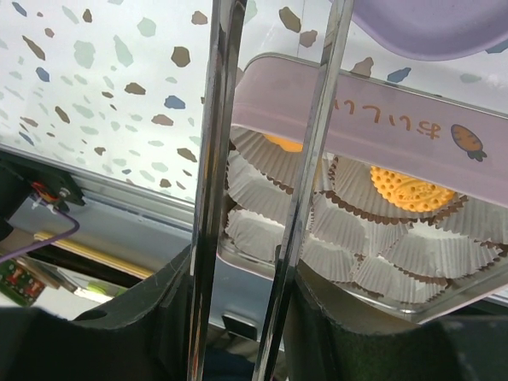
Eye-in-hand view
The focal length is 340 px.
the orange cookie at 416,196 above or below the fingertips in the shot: above
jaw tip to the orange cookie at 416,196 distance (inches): 4
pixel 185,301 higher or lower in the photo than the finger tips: lower
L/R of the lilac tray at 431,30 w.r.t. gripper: right
